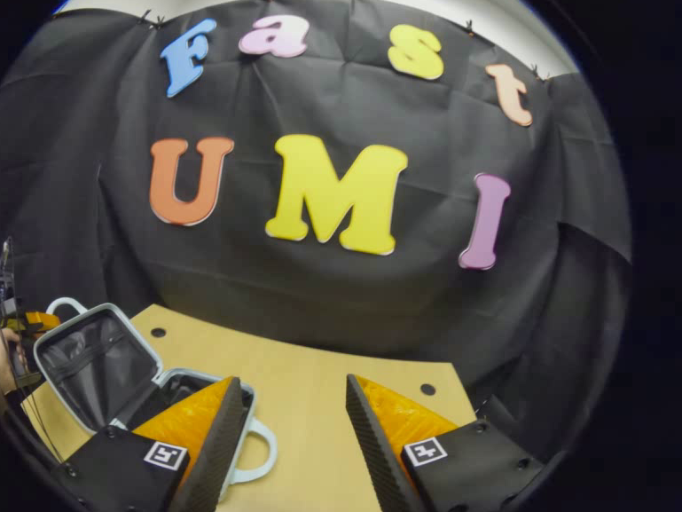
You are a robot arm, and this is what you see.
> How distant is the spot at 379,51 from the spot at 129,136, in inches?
39.7
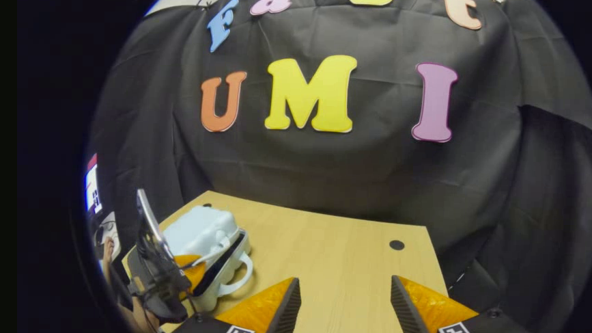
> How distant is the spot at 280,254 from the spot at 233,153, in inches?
24.1
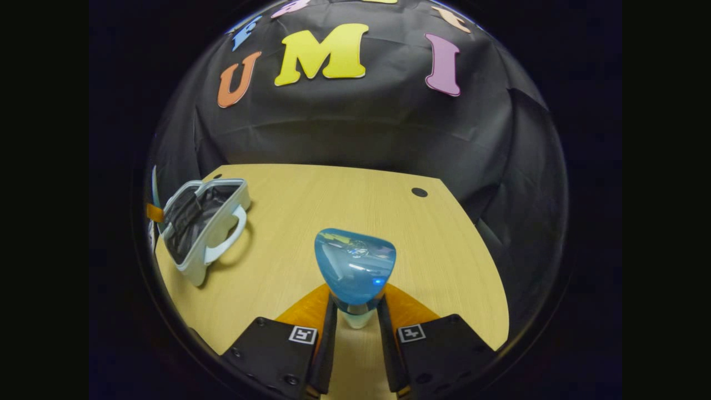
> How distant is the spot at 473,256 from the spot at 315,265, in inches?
13.4
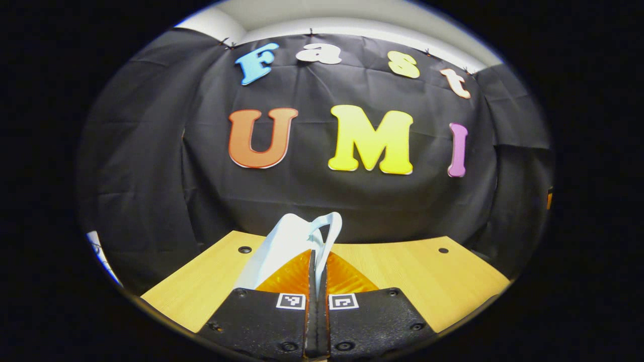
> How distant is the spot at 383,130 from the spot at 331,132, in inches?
8.0
